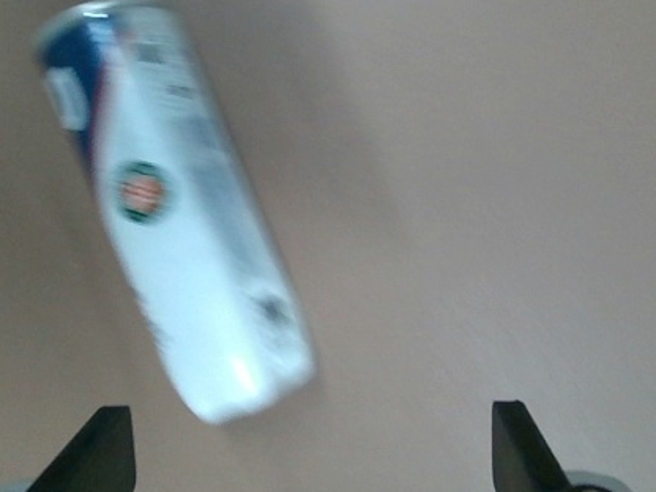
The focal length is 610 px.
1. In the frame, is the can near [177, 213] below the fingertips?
No.
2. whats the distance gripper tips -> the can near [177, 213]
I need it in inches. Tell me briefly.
About 5.5 inches from the can near [177, 213].
